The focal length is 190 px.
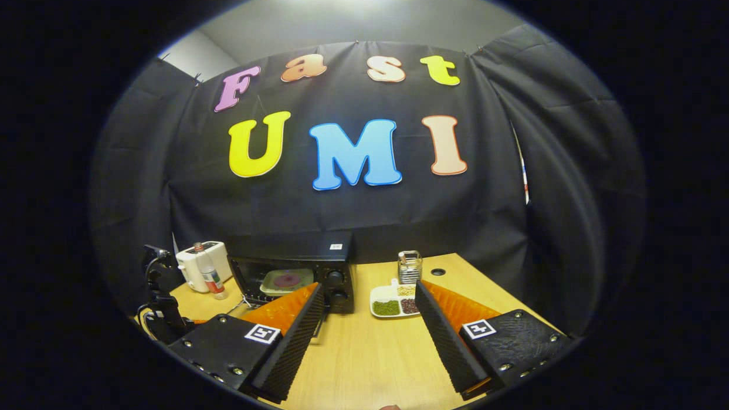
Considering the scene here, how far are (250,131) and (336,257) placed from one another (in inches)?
28.23

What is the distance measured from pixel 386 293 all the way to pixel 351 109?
0.754 meters

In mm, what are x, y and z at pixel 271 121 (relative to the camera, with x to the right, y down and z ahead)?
(-396, -406, 656)

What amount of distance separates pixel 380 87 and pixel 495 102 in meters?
0.646

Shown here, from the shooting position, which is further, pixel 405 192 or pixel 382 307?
pixel 405 192

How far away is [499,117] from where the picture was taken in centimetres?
68.9

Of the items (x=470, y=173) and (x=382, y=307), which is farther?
(x=470, y=173)

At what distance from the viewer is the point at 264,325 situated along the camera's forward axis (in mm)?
67

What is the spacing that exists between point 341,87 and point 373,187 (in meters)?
0.528

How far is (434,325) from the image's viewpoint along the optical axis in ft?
0.270

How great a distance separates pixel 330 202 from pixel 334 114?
40.1 cm

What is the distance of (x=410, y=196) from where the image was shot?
70.3 cm

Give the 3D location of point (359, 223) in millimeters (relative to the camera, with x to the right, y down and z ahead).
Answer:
(-18, 78, 703)

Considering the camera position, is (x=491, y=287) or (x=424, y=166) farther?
(x=424, y=166)

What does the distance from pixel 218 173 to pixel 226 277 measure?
1.712 feet

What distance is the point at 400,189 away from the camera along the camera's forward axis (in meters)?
0.700

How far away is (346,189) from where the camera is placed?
2.274 feet

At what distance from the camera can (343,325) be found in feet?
1.156

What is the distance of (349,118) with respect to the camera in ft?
2.219

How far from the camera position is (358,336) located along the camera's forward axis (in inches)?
12.23

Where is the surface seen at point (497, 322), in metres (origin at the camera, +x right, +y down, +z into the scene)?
(0.062, 0.062, 0.054)
